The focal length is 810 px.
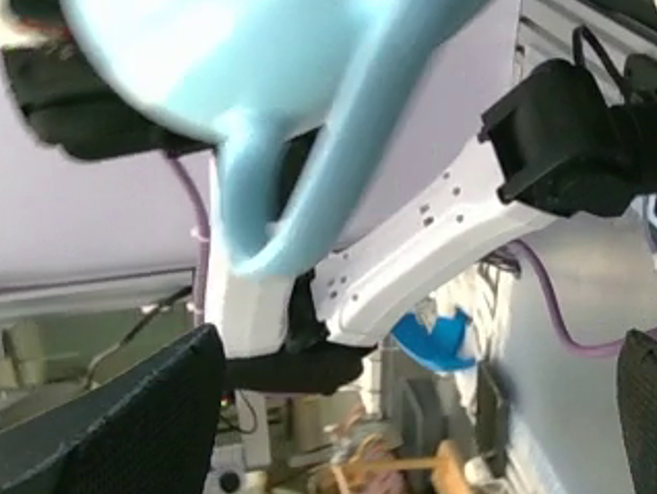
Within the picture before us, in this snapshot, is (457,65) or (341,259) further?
(457,65)

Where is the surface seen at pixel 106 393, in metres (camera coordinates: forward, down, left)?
(0.111, 0.019, 0.029)

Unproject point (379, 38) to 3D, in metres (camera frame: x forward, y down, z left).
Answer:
(0.134, -0.035, -0.009)

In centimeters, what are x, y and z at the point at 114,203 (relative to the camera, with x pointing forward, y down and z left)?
(79.9, -4.1, 20.0)

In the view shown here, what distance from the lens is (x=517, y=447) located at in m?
0.916

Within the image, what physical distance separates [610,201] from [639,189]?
0.077 ft

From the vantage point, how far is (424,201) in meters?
0.542

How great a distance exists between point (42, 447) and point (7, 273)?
770 millimetres

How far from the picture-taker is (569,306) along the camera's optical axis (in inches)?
29.91

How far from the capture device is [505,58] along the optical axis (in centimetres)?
81.6

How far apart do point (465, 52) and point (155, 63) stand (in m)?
0.679

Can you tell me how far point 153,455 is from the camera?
11.0 cm

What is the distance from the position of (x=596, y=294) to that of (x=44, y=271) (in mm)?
523

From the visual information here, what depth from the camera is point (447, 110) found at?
32.61 inches

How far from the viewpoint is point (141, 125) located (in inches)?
14.77

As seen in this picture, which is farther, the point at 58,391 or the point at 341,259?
the point at 58,391

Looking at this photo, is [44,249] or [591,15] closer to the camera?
[591,15]

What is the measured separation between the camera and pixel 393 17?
5.14 inches

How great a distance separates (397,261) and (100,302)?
0.388 meters

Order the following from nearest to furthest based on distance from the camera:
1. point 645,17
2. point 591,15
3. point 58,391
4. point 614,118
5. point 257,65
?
point 257,65 → point 614,118 → point 645,17 → point 591,15 → point 58,391

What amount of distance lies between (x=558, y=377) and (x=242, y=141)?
2.250 feet

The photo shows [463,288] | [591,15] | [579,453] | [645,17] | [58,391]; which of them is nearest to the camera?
[645,17]

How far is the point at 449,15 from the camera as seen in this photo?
5.16 inches
